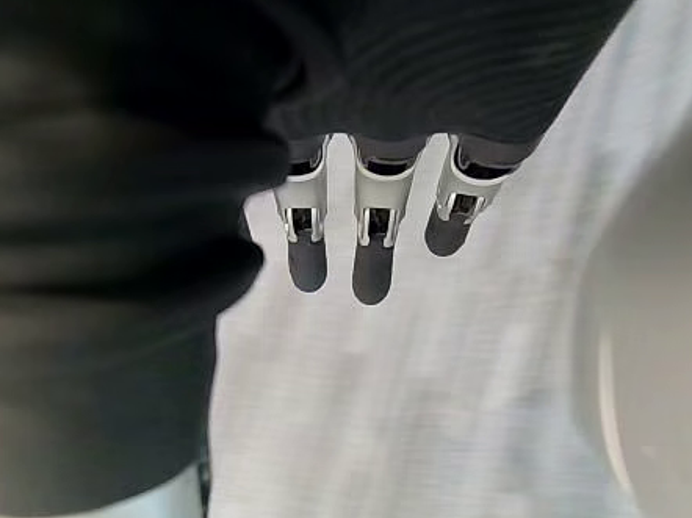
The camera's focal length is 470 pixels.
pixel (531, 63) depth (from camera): 0.068 metres
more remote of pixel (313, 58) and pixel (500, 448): pixel (500, 448)
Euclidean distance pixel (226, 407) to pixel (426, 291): 0.351 metres
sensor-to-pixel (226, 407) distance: 0.695 metres
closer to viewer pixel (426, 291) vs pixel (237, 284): pixel (237, 284)
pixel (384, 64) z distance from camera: 0.069 metres
